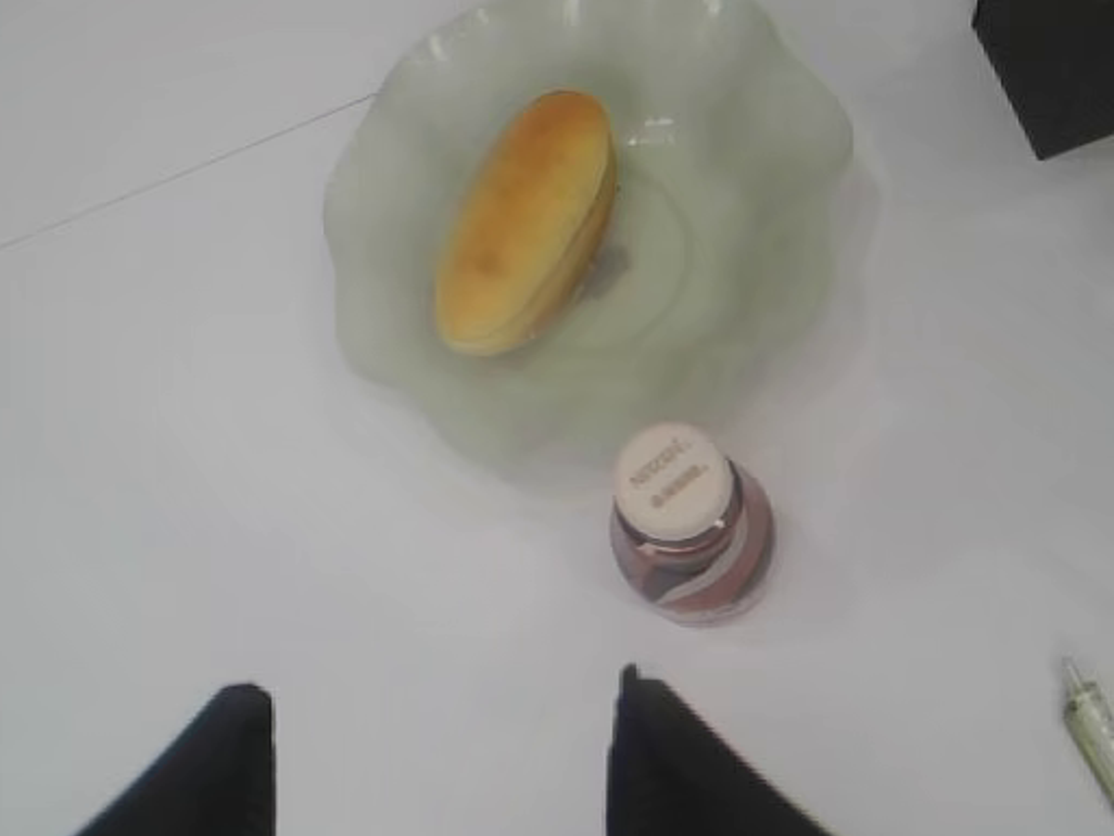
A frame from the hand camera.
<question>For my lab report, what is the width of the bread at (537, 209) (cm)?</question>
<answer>5.9 centimetres</answer>
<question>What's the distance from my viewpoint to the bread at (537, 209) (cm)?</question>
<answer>43.6 centimetres</answer>
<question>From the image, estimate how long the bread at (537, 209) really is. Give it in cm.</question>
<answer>11.9 centimetres</answer>
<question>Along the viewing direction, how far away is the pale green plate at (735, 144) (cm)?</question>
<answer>46.1 centimetres</answer>
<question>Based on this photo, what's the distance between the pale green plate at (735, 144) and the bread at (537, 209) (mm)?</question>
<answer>97 millimetres</answer>
